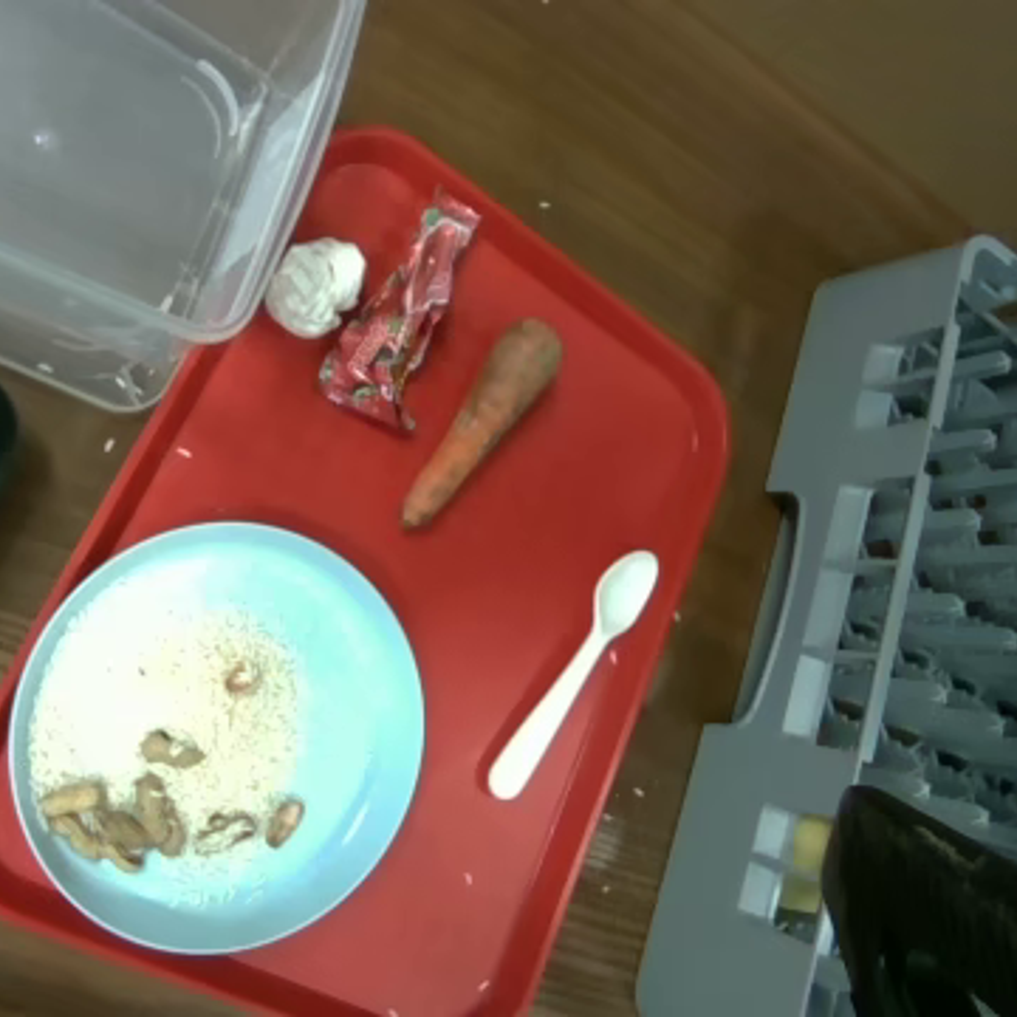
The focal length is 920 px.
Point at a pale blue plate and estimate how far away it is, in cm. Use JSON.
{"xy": [247, 566], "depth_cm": 41.8}
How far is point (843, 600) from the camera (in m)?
0.49
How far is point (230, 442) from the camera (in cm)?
43.2
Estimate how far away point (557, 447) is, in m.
0.51
